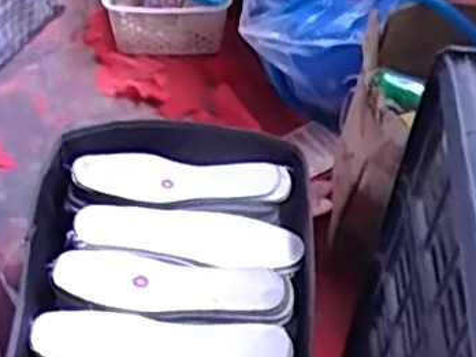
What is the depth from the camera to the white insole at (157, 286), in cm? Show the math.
Edges: (50, 273), (293, 303)
Real size across the line of sight ≈ 24.1 cm
Size in pixels = √((293 - 50)² + (303 - 273)²) = 245 px
Focal length ≈ 840 px
Distance = focal length · real size / size in pixels = 840 · 24.1 / 245 = 82.6 cm
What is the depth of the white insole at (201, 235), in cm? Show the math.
Edges: (73, 223), (304, 250)
Real size across the line of sight ≈ 24.0 cm
Size in pixels = √((304 - 73)² + (250 - 223)²) = 233 px
Distance = focal length · real size / size in pixels = 840 · 24.0 / 233 = 86.5 cm
